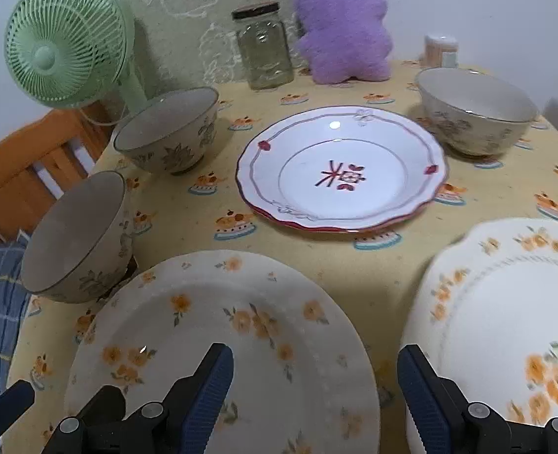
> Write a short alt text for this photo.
White plates and grey bowls sit on a patterned tablecloth in front of a gripper.
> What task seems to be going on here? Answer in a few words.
Handling dishes on a table
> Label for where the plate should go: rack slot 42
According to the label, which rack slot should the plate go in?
The plate should go in rack slot 42.
> Identify the one closer to the camera: the spot at pixel column 118, row 274 or the red-trimmed plate seen at column 341, row 170.
The nearer one is the spot at pixel column 118, row 274.
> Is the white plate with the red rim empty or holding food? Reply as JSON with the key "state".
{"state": "empty"}
